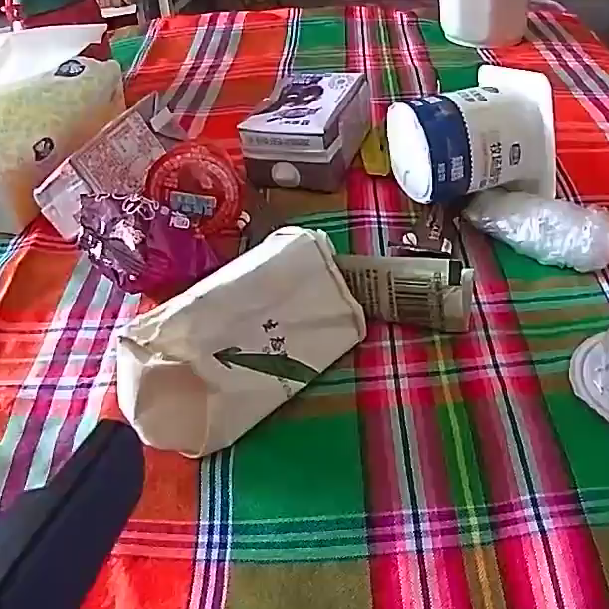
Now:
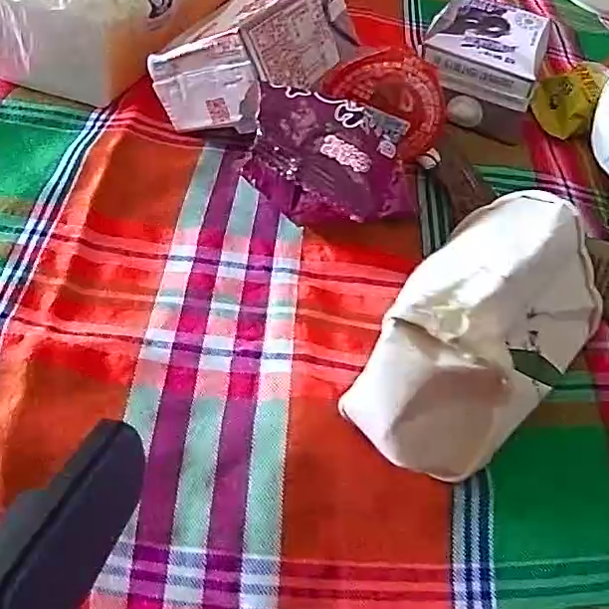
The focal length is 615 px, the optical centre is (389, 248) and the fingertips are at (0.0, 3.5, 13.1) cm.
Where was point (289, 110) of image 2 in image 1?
[96, 212]
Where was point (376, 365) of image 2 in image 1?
[121, 374]
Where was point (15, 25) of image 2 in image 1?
out of view
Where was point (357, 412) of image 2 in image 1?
[125, 411]
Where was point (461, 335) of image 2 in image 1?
[151, 341]
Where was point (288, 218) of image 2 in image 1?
[128, 289]
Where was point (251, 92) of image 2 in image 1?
[89, 202]
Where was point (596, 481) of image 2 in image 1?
[343, 456]
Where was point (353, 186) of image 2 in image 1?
[132, 256]
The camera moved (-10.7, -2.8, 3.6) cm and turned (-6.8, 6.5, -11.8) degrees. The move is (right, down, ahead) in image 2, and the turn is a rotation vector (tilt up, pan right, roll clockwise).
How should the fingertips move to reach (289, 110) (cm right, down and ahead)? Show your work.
In image 1: (96, 212)
Lens distortion: too large to triangulate
Estimated depth ≈ 17.7 cm
Right of the camera ≈ -3.0 cm
Down from the camera ≈ -4.1 cm
Offset = (right, down, depth) - fingertips = (-3.0, -4.1, 17.7) - (0.0, 3.5, 13.1) = (-3.0, -7.6, 4.6) cm
If I closed now, would that point be between the fingertips? no
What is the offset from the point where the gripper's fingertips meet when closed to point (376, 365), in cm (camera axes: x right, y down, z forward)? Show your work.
In image 1: (121, 374)
Lens distortion: too large to triangulate
Estimated depth ≈ 13.6 cm
Right of the camera = (x - centre x) * depth / focal length = (376 - 389) * 13.6 / 615 = -0.3 cm
Down from the camera = (y - centre y) * depth / focal length = (365 - 248) * 13.6 / 615 = 2.6 cm
Offset = (right, down, depth) - fingertips = (-0.3, 2.6, 13.6) - (0.0, 3.5, 13.1) = (-0.3, -0.9, 0.5) cm
If I closed now, would that point be between the fingertips? maybe
